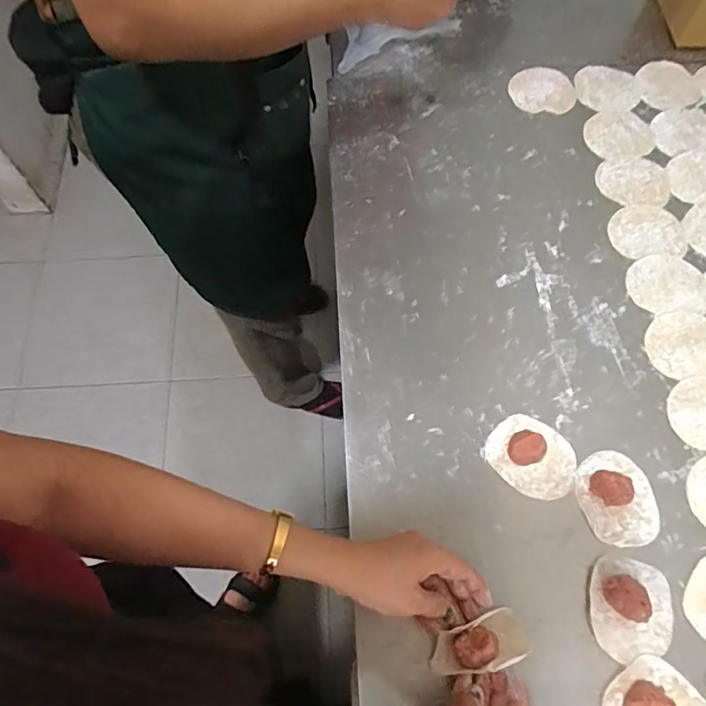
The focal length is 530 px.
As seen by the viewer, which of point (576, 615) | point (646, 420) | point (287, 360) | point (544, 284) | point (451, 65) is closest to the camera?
point (576, 615)

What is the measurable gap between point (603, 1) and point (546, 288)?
1.586 feet

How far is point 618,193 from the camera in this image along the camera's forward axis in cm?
64.1

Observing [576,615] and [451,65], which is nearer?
[576,615]

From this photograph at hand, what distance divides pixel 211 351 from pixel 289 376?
14.33 inches

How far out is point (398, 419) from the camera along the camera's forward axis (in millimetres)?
537

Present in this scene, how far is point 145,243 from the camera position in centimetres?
150.6

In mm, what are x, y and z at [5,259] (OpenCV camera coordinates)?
(-1038, -278, 1590)

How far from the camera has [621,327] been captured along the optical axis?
0.573 metres

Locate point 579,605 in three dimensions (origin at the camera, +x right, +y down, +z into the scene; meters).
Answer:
(0.200, 0.222, 0.468)

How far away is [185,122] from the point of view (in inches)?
22.81

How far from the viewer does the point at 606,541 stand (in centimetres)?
48.6

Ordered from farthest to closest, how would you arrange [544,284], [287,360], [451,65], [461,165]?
1. [287,360]
2. [451,65]
3. [461,165]
4. [544,284]

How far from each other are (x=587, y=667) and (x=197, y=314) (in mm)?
1218

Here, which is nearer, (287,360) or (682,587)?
(682,587)

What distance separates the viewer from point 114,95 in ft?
1.824

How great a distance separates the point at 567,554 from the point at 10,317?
1.681 m

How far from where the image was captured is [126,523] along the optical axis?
34.8cm

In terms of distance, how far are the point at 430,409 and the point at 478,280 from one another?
165 mm

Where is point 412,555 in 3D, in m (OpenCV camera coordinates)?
(0.047, 0.160, 0.421)

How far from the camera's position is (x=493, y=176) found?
65.3 centimetres

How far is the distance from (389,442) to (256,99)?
40.0 cm

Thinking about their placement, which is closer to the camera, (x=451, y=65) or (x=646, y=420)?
(x=646, y=420)
